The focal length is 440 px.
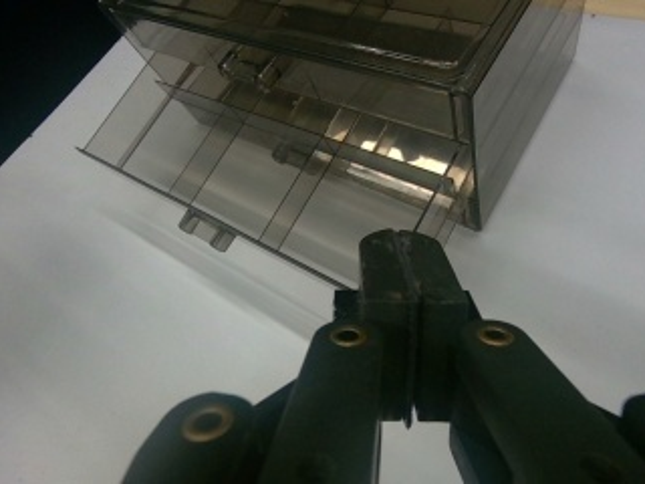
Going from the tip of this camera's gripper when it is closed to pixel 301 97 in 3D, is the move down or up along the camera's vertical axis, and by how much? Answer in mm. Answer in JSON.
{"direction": "up", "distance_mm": 78}

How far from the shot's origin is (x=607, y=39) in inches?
9.89

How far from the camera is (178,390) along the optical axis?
0.254m

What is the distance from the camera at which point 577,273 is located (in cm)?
20.3

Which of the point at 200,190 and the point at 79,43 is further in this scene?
the point at 79,43

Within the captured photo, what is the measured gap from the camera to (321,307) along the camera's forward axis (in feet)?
0.796

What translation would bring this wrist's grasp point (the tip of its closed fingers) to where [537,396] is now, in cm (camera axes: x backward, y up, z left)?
(5.6, -1.4, -1.0)

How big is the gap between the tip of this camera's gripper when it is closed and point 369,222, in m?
0.146

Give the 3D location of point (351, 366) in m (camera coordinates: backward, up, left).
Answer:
(-0.066, -0.019, -0.005)

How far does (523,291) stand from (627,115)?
0.386 ft

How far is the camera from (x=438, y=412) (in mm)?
79

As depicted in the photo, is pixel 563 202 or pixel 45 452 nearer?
pixel 563 202

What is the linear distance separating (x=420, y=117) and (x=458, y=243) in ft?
0.277

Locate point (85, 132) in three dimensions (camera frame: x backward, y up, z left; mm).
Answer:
(-399, 96, 206)

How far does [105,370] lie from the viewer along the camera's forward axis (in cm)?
27.8

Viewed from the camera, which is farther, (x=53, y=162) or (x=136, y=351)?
(x=53, y=162)

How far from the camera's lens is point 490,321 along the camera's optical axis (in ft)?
0.240

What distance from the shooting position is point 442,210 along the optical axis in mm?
189

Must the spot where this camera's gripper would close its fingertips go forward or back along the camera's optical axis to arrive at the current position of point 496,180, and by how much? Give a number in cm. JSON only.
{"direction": "forward", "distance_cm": 10.0}

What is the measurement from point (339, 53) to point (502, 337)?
0.140 metres

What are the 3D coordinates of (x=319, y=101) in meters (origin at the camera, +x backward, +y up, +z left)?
(-0.212, 0.067, 0.001)

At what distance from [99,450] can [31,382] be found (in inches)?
3.05

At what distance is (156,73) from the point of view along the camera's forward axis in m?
0.296

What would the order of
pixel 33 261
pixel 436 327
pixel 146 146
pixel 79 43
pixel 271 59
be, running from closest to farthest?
pixel 436 327 < pixel 271 59 < pixel 146 146 < pixel 33 261 < pixel 79 43

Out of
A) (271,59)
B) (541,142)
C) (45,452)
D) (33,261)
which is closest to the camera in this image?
(271,59)

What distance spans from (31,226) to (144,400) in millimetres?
195

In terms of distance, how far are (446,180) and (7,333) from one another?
0.317 metres
